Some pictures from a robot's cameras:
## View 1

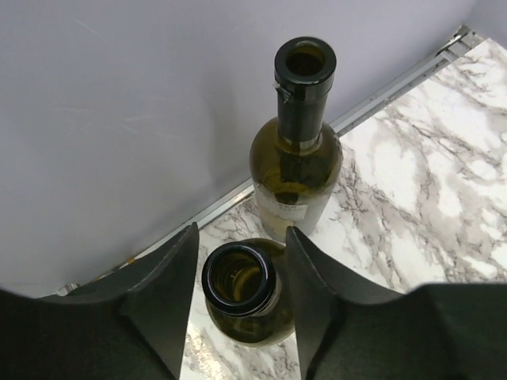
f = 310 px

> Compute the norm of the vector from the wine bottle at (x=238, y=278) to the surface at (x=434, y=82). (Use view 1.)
50.2 cm
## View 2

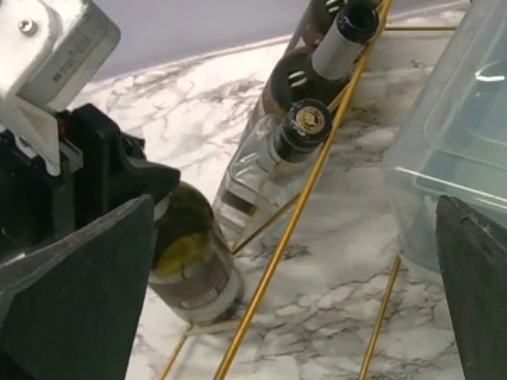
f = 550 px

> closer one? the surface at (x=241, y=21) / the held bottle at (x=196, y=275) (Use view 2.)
the held bottle at (x=196, y=275)
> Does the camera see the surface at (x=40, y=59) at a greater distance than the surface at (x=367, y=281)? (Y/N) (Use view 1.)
Y
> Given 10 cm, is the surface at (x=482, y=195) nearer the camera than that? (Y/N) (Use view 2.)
N
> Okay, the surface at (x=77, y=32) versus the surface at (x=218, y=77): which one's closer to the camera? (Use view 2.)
the surface at (x=77, y=32)
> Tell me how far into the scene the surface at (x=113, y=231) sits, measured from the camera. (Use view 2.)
12.5 cm
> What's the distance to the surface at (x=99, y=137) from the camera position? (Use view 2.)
24.2 cm
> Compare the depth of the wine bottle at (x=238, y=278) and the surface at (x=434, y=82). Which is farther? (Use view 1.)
the surface at (x=434, y=82)
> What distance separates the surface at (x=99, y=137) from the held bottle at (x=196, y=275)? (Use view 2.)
21.3 cm
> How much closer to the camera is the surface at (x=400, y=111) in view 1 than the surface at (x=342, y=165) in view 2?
13.4 cm
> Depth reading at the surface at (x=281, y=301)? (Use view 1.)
19.0 cm
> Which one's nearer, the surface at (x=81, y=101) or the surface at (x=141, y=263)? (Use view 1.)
the surface at (x=141, y=263)
